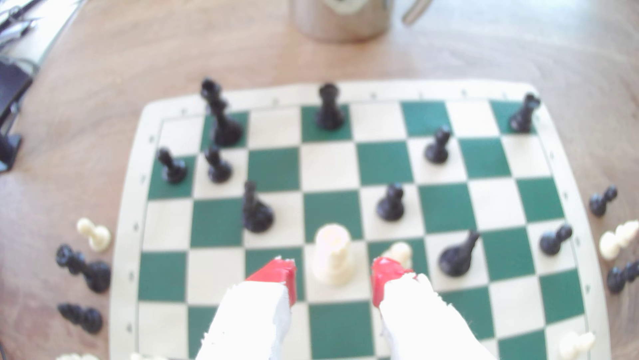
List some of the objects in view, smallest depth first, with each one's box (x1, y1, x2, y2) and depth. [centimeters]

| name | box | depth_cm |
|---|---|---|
| black chess piece | [58, 303, 103, 334] | 21.1 |
| white chess piece | [381, 242, 412, 269] | 22.0 |
| white chess piece | [312, 224, 355, 286] | 22.2 |
| black chess piece | [607, 261, 639, 294] | 22.3 |
| black chess piece | [439, 230, 480, 277] | 22.6 |
| black chess piece | [56, 244, 111, 293] | 22.7 |
| black chess piece | [539, 224, 572, 256] | 24.0 |
| white chess piece | [77, 218, 111, 252] | 24.4 |
| black chess piece | [242, 180, 274, 233] | 24.4 |
| black chess piece | [376, 183, 404, 221] | 25.1 |
| black chess piece | [589, 185, 618, 217] | 25.5 |
| green white chessboard | [109, 81, 611, 360] | 26.0 |
| black chess piece | [204, 145, 232, 183] | 26.8 |
| black chess piece | [157, 147, 187, 184] | 27.0 |
| black chess piece | [424, 126, 451, 164] | 27.6 |
| black chess piece | [201, 77, 243, 147] | 28.2 |
| black chess piece | [315, 83, 345, 130] | 28.5 |
| black chess piece | [509, 93, 541, 133] | 28.9 |

